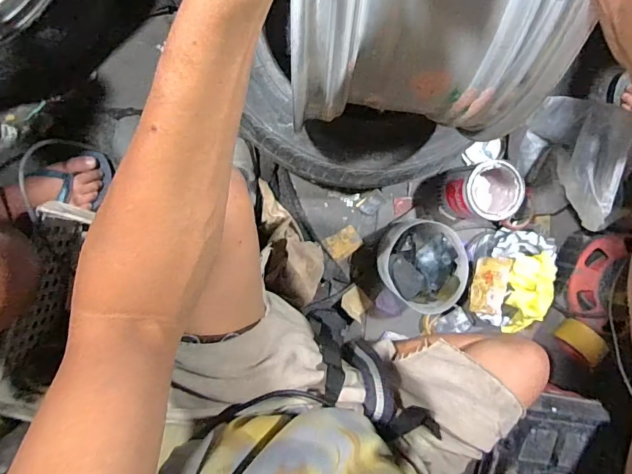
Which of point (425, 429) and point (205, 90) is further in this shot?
point (425, 429)

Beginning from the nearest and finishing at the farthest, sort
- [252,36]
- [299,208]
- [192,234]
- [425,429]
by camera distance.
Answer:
[252,36] < [192,234] < [425,429] < [299,208]

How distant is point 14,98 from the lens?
2.370ft

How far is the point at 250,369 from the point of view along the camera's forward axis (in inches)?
16.58

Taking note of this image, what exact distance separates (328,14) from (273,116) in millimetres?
297

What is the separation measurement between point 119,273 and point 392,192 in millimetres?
644

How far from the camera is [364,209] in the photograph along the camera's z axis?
824 millimetres

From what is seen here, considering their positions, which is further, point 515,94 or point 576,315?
point 576,315

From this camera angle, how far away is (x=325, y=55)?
37.4 cm

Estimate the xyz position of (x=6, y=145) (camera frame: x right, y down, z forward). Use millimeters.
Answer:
(-563, -166, 759)

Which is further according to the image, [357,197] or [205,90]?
[357,197]

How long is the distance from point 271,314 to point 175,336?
21.8cm

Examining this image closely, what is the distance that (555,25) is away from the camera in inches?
13.80

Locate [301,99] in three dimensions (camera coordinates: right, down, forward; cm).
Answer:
(-1.4, -14.0, 42.3)

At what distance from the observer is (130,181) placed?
241 millimetres

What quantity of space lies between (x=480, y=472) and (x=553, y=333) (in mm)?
341

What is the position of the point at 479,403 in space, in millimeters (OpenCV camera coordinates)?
(238, 242, 606)

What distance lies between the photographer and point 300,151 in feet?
2.093

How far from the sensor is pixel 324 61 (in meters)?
0.379

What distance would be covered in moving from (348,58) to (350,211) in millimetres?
454

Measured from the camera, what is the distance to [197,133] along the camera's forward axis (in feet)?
0.767

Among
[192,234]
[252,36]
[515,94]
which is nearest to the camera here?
[252,36]

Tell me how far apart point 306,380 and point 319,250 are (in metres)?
0.348
